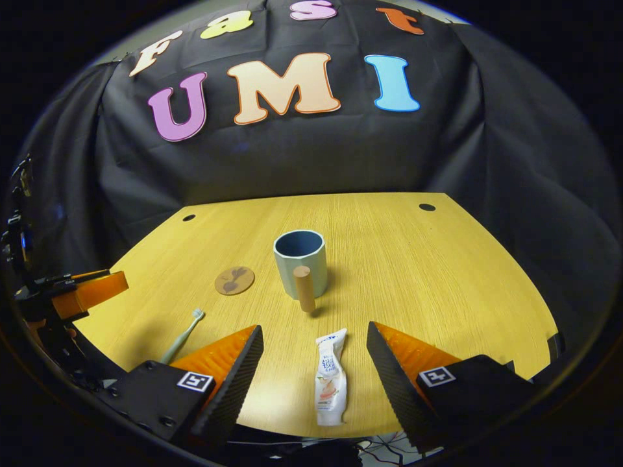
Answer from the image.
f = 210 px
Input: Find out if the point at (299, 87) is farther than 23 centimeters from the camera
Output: Yep.
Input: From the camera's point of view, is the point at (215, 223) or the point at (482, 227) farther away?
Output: In terms of distance to the camera, between the point at (482, 227) and the point at (215, 223) the larger belongs to the point at (215, 223).
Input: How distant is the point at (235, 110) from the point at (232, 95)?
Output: The estimated distance from the point at (235, 110) to the point at (232, 95) is 7.6 centimeters.
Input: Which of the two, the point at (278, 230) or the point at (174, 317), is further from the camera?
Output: As for the point at (278, 230) and the point at (174, 317), the farther away is the point at (278, 230).
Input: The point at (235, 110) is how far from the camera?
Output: From the viewpoint of this photo, the point at (235, 110) is 59.4 centimeters away.
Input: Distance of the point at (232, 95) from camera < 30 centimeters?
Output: Nope.
